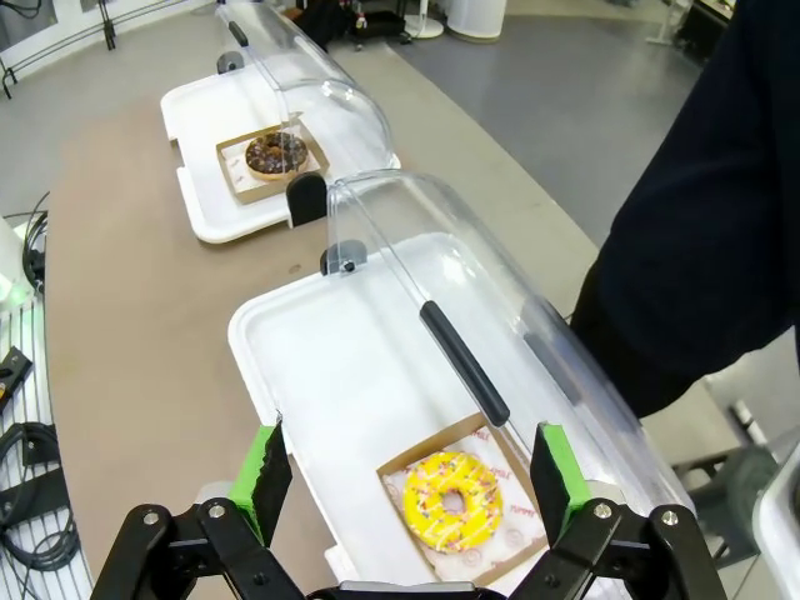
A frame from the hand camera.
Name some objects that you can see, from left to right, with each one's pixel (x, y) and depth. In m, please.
1. white plastic tray: [199, 115], 0.710 m
2. cardboard donut box: [230, 154], 0.634 m
3. chocolate frosted donut: [273, 155], 0.619 m
4. clear plastic dome cover: [278, 166], 0.611 m
5. white plastic tray: [356, 380], 0.468 m
6. clear plastic dome cover: [413, 245], 0.340 m
7. yellow frosted donut: [438, 475], 0.387 m
8. cardboard donut box: [458, 431], 0.429 m

